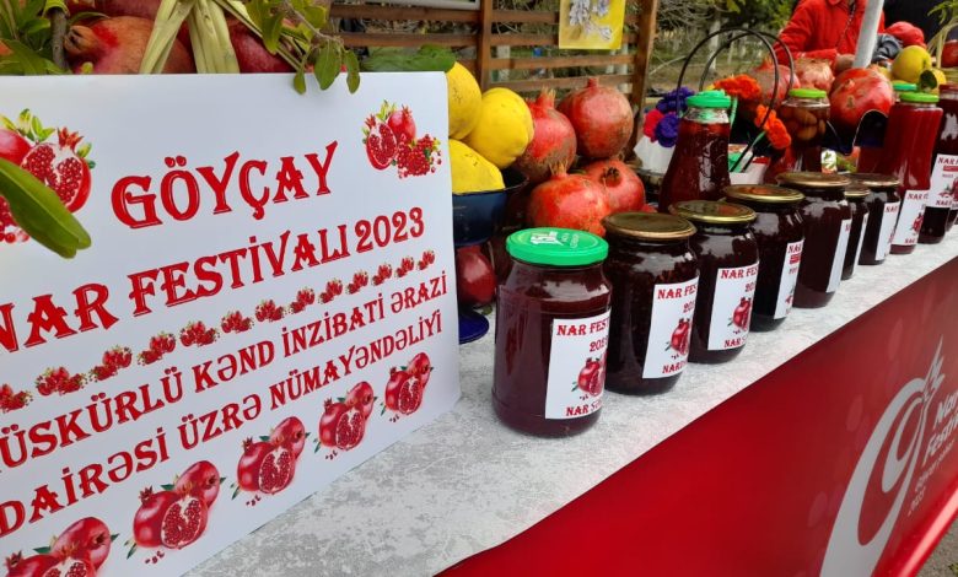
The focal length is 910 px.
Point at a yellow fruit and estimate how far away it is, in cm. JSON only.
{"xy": [501, 128], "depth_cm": 104.3}
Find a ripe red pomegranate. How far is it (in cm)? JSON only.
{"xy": [119, 47], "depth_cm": 62.9}
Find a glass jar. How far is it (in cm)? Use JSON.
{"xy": [552, 332], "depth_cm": 75.2}
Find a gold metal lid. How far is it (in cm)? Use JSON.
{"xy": [649, 226], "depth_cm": 83.2}
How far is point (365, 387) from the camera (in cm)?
75.1
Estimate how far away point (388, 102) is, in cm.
73.4
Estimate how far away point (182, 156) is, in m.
0.613
